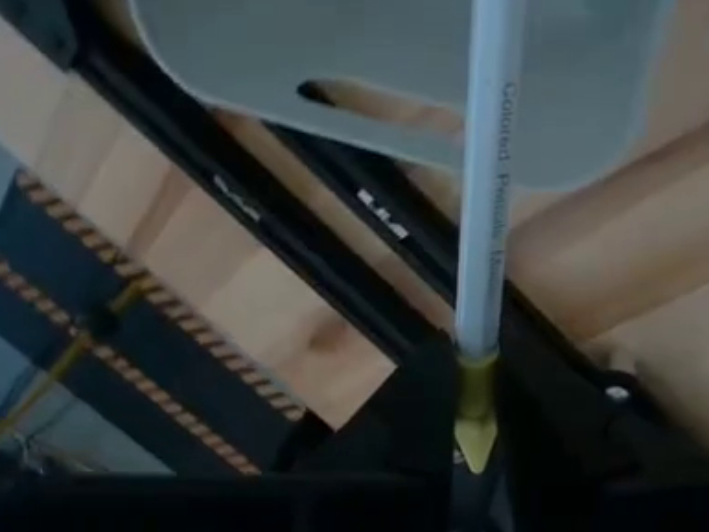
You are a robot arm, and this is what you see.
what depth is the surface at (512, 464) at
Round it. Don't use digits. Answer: nine centimetres
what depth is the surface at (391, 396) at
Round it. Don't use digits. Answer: eight centimetres
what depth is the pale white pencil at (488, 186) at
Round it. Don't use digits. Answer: eight centimetres
